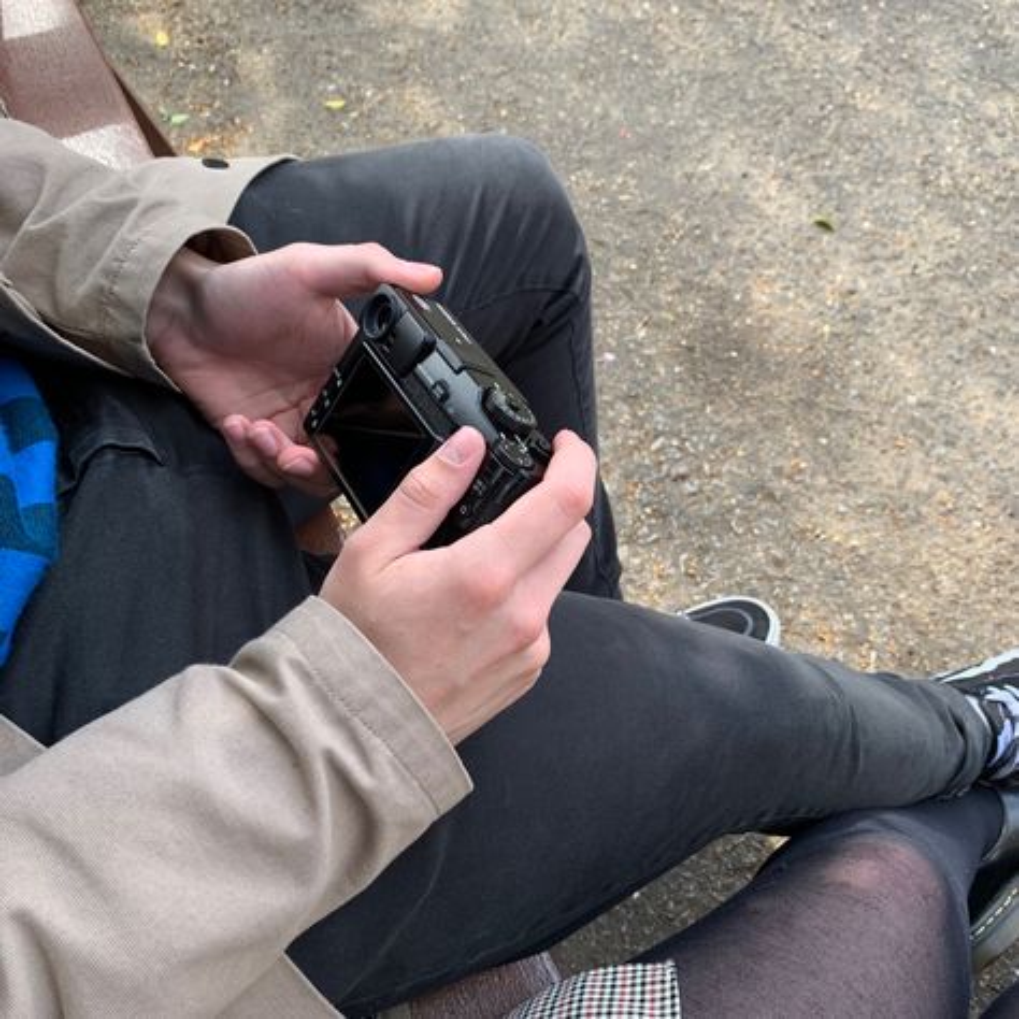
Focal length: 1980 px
1. how far is it the black camera at (422, 411) to the black and white sneaker at (740, 618)
(in m)
About 0.60 m
2. Is the jacket cuff at (377, 699) out past 0.51 m from the camera?
Yes
3. Find the distance between the black and white sneaker at (740, 618) and the camera. (in m)
About 1.60 m
4. Estimate the depth separation of pixel (712, 250) relative to the black camera at (422, 411). (in m)
About 0.81 m
5. How far back from the lens is pixel (712, 379), in m?
About 1.79 m
